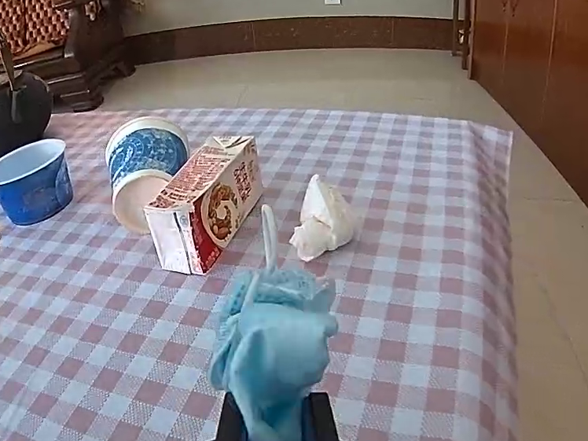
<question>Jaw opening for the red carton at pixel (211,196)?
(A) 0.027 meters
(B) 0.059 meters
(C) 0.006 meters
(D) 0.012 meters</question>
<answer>(B)</answer>
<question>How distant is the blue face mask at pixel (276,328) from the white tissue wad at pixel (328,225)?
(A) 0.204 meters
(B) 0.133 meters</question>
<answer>(A)</answer>
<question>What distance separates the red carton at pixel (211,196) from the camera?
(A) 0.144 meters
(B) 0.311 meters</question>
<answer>(B)</answer>
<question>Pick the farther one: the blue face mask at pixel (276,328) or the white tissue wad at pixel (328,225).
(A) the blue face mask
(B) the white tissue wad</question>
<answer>(B)</answer>
